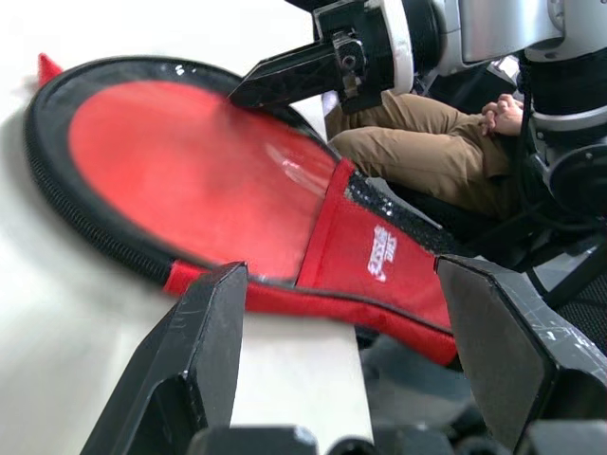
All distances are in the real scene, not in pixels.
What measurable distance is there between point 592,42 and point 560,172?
0.314ft

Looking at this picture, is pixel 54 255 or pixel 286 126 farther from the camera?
pixel 286 126

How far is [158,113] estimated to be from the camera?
0.208 meters

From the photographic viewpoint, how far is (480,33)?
20.5cm

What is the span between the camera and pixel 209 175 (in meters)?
0.199

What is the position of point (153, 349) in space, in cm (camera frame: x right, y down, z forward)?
(-2.7, 2.0, 6.5)

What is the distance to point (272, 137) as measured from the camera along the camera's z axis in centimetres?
24.4

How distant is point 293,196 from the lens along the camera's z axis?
0.222 m

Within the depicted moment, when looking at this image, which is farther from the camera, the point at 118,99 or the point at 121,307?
the point at 118,99

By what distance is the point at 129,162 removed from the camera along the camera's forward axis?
0.175 meters

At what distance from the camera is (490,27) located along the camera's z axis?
0.202 m

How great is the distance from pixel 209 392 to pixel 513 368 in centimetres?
5.6

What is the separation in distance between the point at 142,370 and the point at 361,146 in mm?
915

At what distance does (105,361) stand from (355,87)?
19.2cm

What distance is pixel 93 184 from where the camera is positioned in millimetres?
156

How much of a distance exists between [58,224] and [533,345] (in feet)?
0.562

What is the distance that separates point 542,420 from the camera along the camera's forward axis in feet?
0.205

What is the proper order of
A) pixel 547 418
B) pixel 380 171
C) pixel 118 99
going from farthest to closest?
pixel 380 171 → pixel 118 99 → pixel 547 418

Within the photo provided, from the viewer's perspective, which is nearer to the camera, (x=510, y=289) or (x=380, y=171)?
(x=510, y=289)

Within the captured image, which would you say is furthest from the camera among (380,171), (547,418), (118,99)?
(380,171)

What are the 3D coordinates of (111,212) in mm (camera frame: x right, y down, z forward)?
(-79, -9, 151)

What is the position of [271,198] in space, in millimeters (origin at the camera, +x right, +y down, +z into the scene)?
(-18, -20, 212)

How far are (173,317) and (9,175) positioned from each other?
5.52 inches
